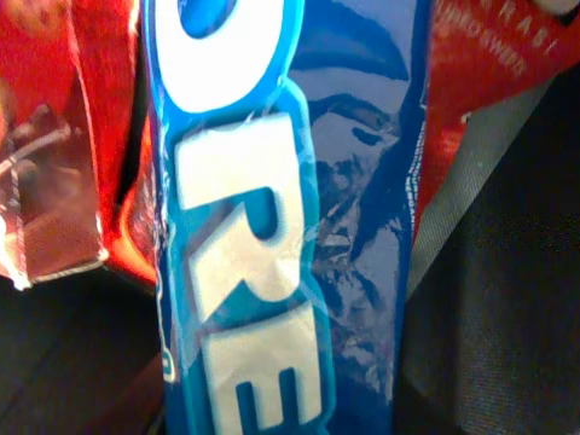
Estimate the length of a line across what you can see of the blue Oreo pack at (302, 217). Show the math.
True span ≈ 3.8 cm
Edge pixels: (156, 217), (412, 217)
Apparent span = 412 - 156 = 256 px
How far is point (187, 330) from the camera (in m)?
0.06
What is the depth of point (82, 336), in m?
0.13
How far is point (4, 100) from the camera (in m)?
0.08
